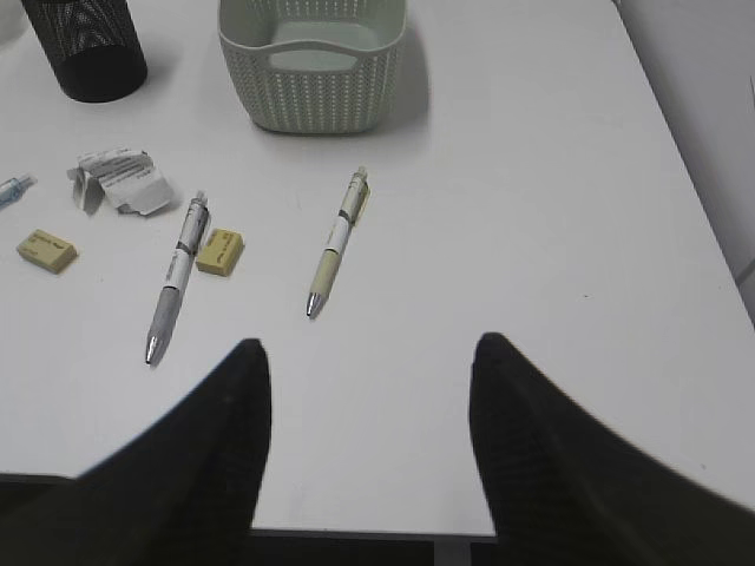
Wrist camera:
how long is the eraser @ 45,250 actually, not in the image
Report lengths in mm.
Answer:
roughly 34 mm
How far does the basket @ 313,64 sit from the pen @ 171,295? Report lengths in mm.
Answer:
roughly 213 mm
For a two-finger grasp, how wide is the eraser @ 45,250? Report lengths in mm.
Answer:
roughly 22 mm
Is the pen @ 171,295 or is the basket the farther one from the camera?
Answer:
the basket
